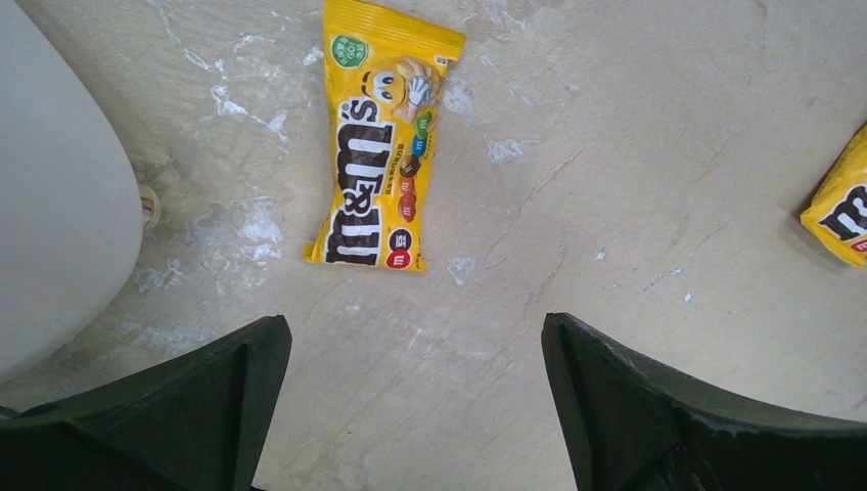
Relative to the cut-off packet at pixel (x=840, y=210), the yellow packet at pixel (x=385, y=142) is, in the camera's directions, 264 mm left, 25 mm up and 58 mm back.
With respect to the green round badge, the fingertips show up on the right side of the frame.
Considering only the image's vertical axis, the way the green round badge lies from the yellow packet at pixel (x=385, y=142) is up.
